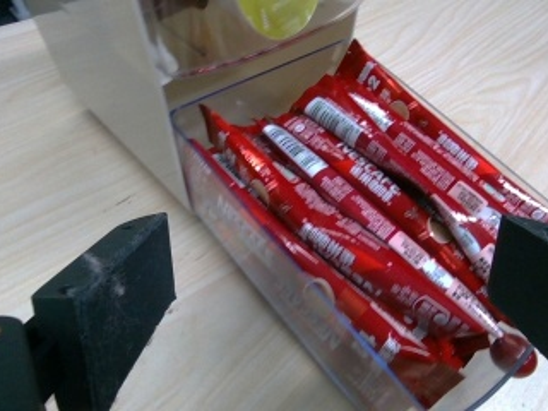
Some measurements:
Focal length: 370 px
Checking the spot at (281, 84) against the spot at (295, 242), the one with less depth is the spot at (295, 242).
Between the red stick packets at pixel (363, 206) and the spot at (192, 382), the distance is 115 mm.
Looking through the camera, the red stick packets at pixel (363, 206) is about 163 mm away.
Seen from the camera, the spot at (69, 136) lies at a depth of 273 mm.
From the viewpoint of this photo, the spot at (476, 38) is 390 mm away.
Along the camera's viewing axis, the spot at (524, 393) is 174 mm out.
